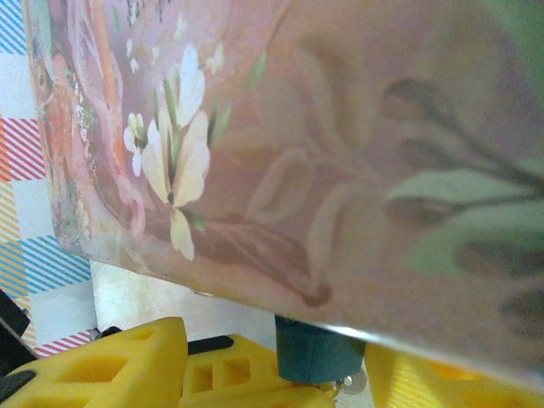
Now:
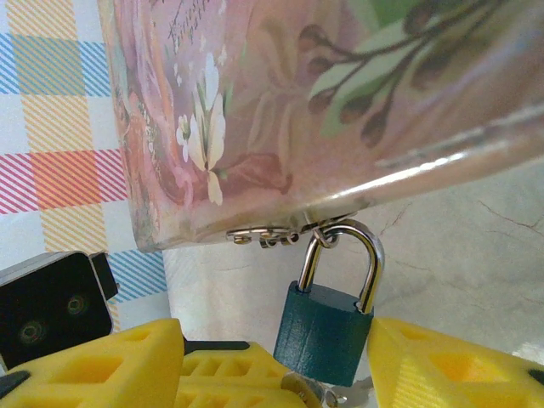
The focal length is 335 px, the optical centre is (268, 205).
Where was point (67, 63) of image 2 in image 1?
out of view
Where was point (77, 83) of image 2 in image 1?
out of view
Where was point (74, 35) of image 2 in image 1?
out of view
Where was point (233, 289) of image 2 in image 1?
[169, 297]
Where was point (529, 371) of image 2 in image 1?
on the gripper
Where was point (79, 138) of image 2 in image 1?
out of view
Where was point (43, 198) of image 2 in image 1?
out of view
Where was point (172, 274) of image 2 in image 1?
[99, 267]
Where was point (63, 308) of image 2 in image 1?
out of view
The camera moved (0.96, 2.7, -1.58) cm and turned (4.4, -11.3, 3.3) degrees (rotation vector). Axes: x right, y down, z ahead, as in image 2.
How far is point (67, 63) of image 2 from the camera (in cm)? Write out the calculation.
Same point in image 1: out of view, so can't triangulate
Depth by eye ~ 52.8 cm
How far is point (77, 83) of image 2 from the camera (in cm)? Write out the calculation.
Same point in image 1: out of view, so can't triangulate
Depth by eye ~ 53.5 cm
